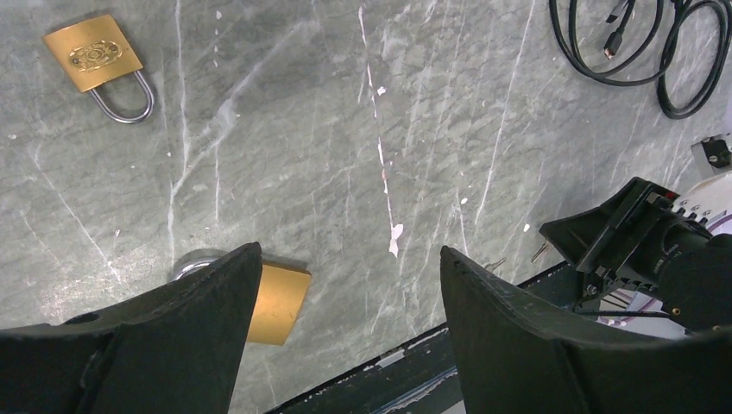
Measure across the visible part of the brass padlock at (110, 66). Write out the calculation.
Real size ≈ 3.6 cm
Endpoints: (78, 88), (133, 52)
Apparent size = √((133 − 78)² + (88 − 52)²) = 66 px
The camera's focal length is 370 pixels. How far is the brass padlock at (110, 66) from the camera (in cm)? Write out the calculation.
Distance = focal length × real size / apparent size = 370 × 3.6 / 66 = 20.2 cm
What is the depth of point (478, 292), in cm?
9.9
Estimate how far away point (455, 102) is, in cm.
33.6
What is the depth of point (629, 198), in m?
0.330
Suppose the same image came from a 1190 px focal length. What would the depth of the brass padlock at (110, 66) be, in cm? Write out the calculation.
Distance = focal length × real size / apparent size = 1190 × 3.6 / 66 = 64.9 cm
